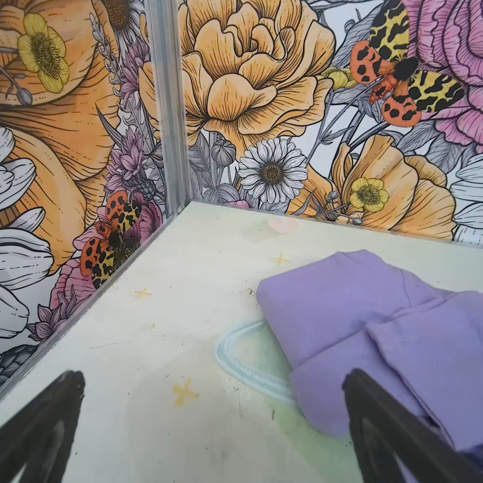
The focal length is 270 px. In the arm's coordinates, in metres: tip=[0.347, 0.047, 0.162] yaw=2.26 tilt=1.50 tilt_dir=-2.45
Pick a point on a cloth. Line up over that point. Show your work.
Cloth: at (477, 366)
Where the gripper would land: below the picture
Gap right in the picture: about 0.195 m
Gap up in the picture: about 0.069 m
Picture right, in the arm's axes = (cos(yaw), sin(yaw)) = (cos(2.26), sin(2.26)) = (-0.636, 0.772)
Picture up, in the arm's axes = (-sin(yaw), cos(yaw)) = (-0.772, -0.636)
Move = gap right * picture right + gap up * picture up = 0.195 * (-0.636, 0.772) + 0.069 * (-0.772, -0.636) = (-0.177, 0.107) m
Goal = tip + move = (0.347, 0.047) + (-0.177, 0.107) = (0.170, 0.154) m
Length of the move = sqrt((-0.177)^2 + 0.107^2) = 0.207 m
Lined up already (within 0.02 m)? 0.207 >= 0.02, so no
